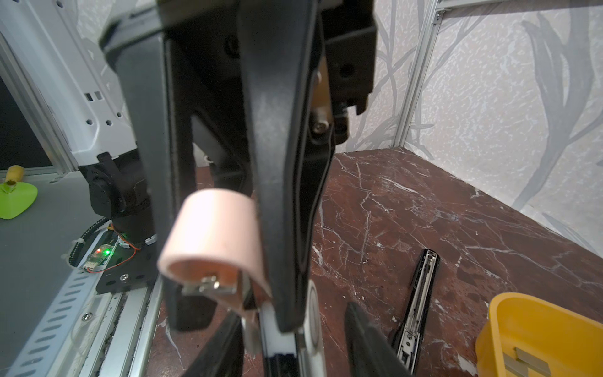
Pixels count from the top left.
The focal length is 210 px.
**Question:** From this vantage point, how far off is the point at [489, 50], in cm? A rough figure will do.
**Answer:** ~52 cm

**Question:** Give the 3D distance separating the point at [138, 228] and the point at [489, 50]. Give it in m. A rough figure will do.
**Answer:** ~0.83 m

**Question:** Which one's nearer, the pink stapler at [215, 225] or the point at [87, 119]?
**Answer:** the pink stapler at [215, 225]

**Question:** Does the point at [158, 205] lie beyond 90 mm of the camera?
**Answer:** no

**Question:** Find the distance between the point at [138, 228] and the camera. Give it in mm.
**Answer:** ~323 mm

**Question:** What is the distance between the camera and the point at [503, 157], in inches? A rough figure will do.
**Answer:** ~20 in

